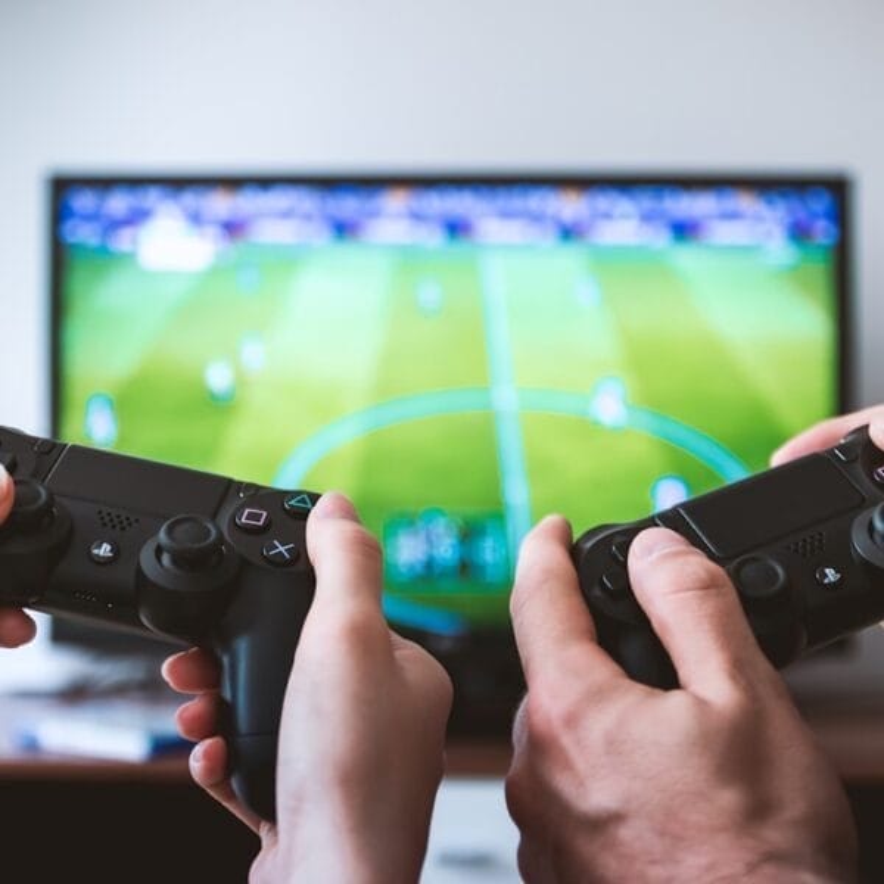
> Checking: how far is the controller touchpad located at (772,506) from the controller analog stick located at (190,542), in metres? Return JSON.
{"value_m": 0.183}
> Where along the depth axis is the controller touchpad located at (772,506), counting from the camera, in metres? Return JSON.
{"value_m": 0.578}
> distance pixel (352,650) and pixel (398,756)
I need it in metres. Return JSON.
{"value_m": 0.032}
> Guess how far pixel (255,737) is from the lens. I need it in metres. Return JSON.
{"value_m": 0.524}
